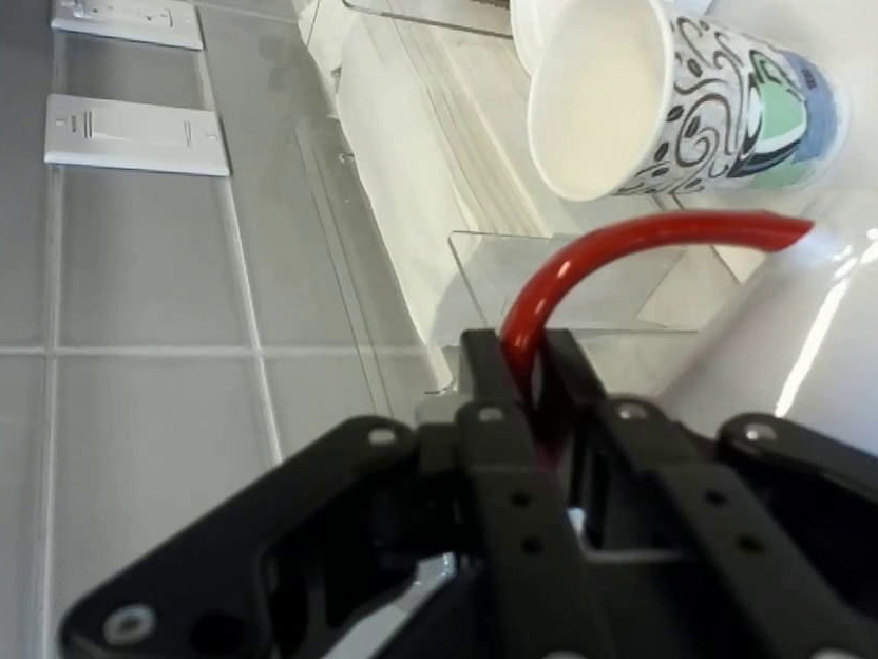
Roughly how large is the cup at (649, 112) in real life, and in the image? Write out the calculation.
True size ≈ 12.5 cm
Edges: (538, 65), (807, 180)
Size in pixels = √((807 - 538)² + (180 - 65)²) = 293 px
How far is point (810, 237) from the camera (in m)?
0.179
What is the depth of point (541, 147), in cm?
34.5
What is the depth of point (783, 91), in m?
0.305
